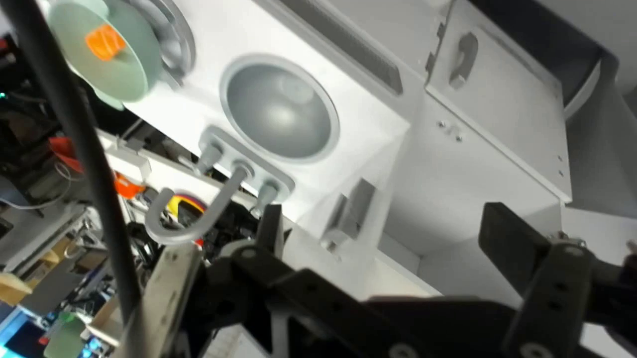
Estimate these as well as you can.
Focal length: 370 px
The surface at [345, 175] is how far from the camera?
~0.503 meters.
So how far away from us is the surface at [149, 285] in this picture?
~0.096 meters.
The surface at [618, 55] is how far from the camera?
~0.484 meters.
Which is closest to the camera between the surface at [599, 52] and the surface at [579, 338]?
The surface at [579, 338].
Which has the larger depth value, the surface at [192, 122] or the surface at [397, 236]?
The surface at [397, 236].
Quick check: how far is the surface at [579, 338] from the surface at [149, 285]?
~0.100 meters.
